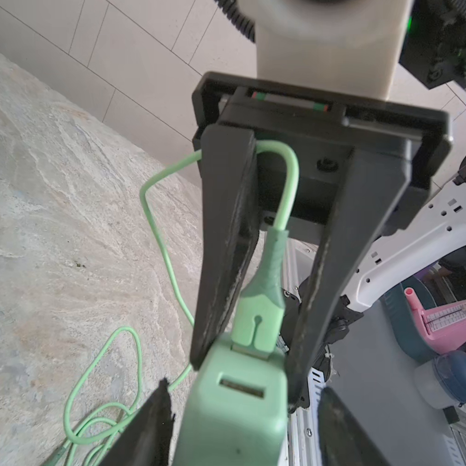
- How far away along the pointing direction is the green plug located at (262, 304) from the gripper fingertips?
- 0.013 m.
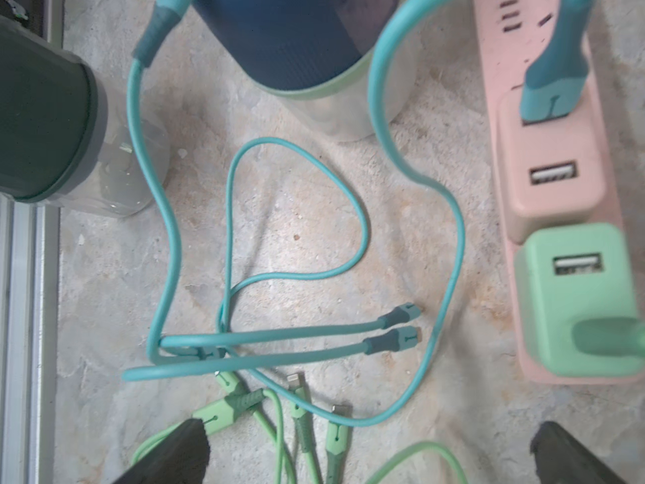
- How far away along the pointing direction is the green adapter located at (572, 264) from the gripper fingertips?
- 0.025 m.
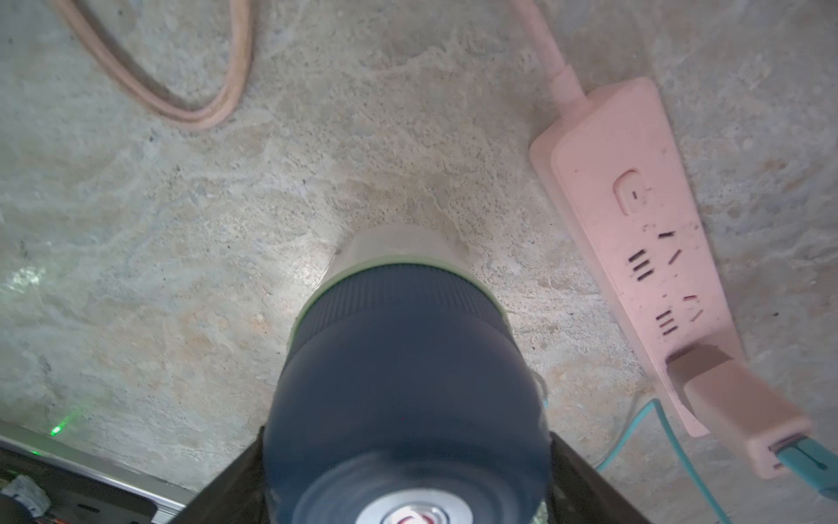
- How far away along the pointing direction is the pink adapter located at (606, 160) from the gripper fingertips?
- 0.064 m.
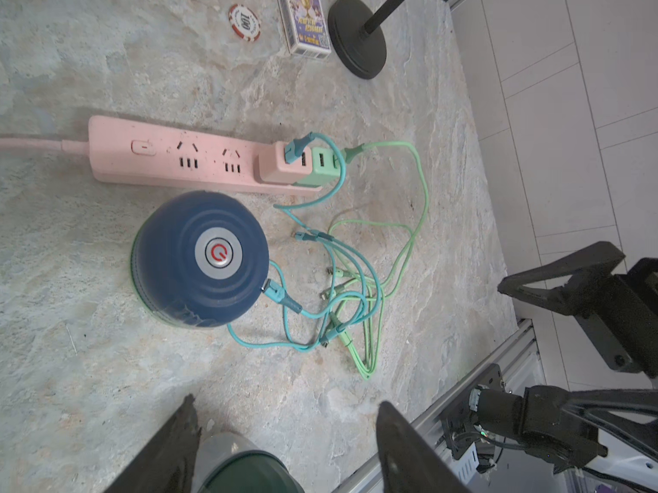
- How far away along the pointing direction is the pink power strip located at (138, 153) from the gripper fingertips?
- 0.178 m.
